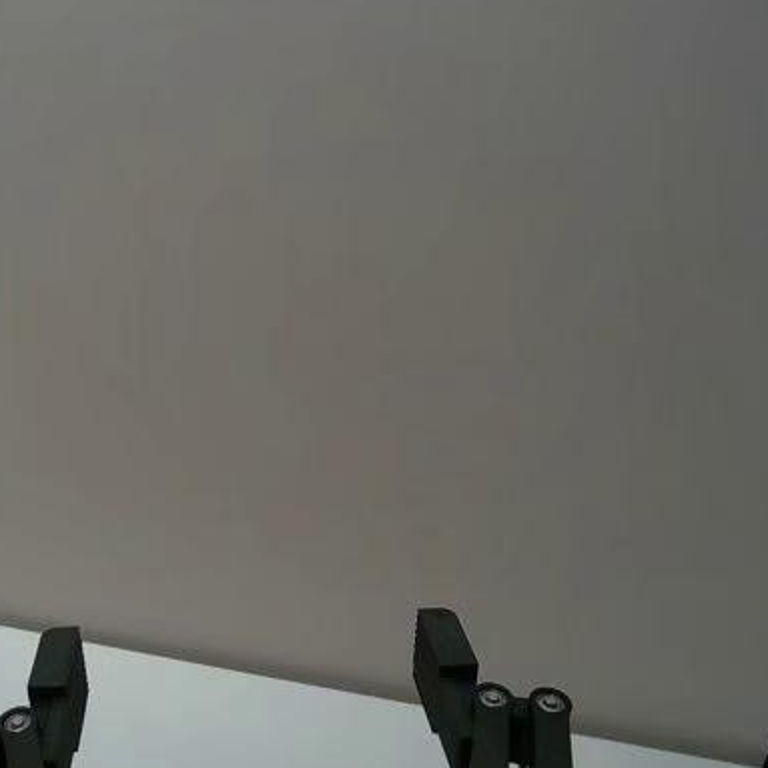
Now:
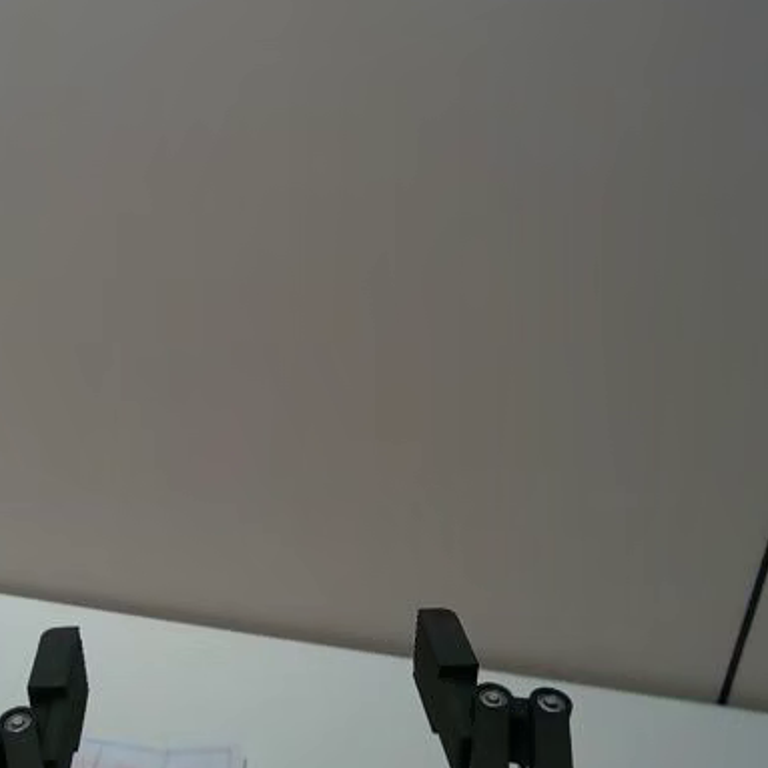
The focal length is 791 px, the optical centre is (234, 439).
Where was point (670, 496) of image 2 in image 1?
[720, 557]
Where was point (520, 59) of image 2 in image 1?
[581, 108]
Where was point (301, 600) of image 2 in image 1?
[331, 648]
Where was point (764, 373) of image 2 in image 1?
out of view
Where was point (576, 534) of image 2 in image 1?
[620, 592]
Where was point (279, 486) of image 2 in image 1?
[313, 532]
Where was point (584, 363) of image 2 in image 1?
[636, 420]
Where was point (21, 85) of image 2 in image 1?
[61, 119]
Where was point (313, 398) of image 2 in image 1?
[352, 445]
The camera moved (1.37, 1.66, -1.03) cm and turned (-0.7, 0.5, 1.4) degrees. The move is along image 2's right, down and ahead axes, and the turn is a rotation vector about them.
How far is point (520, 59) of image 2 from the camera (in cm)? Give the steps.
Same point in image 1: (581, 108)
Lens distortion: small
Without the rotation = (581, 108) rotated by (0.7, -0.5, -1.4) degrees = (566, 90)
Shift in x = 566 − 520 = 46 px
Pixels from centre = 566 − 234 = 332 px
Depth = (focal length × move right − pixels from centre × move ahead) ÷ shift = (791 × 1.37 − 332 × (-1.03)) ÷ 46 = (1083.67 − (-341.96)) ÷ 46 = 1425.63 ÷ 46 = 31.0 cm
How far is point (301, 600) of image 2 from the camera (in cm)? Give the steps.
Same point in image 1: (331, 648)
Lens distortion: small
Without the rotation = (331, 648) rotated by (0.7, -0.5, -1.4) degrees = (329, 635)
Shift in y = 635 − 600 = 35 px
Pixels from centre = 635 − 439 = 196 px
Depth = (focal length × move down − pixels from centre × move ahead) ÷ shift = (791 × 1.66 − 196 × (-1.03)) ÷ 35 = (1313.06 − (-201.88)) ÷ 35 = 1514.94 ÷ 35 = 43.3 cm
